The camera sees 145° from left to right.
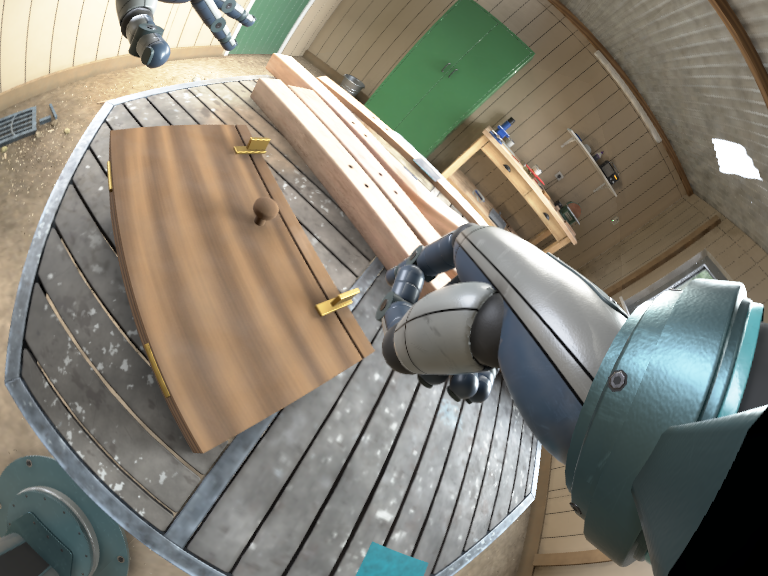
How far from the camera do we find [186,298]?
0.785 ft

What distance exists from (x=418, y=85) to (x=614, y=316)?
3277 millimetres

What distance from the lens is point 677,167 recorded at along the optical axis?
6.863 feet

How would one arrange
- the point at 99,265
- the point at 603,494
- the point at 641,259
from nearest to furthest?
1. the point at 603,494
2. the point at 99,265
3. the point at 641,259

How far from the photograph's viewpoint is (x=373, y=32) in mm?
2705

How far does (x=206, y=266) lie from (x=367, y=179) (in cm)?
54.0

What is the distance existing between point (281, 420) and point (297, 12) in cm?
382.4

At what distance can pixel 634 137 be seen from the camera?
2266mm

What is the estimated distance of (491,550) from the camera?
4.194ft

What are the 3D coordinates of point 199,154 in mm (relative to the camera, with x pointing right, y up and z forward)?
(-243, 175, 320)

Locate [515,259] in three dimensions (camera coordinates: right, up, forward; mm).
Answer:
(39, 9, 85)

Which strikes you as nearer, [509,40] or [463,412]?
[463,412]

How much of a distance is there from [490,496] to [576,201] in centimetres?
352.8

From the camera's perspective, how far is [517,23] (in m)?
2.12

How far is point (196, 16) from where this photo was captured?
4.665ft

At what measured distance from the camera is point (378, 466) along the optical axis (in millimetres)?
450

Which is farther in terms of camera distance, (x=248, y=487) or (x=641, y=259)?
(x=641, y=259)

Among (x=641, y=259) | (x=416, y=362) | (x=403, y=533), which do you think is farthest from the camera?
(x=641, y=259)

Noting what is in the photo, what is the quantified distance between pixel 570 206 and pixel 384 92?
2.35 meters

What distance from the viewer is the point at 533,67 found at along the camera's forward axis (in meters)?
2.36

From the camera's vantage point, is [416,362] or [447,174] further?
[447,174]

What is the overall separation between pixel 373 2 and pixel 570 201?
331.3 cm

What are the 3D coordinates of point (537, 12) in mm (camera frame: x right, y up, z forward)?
(1616, 2900, 1946)
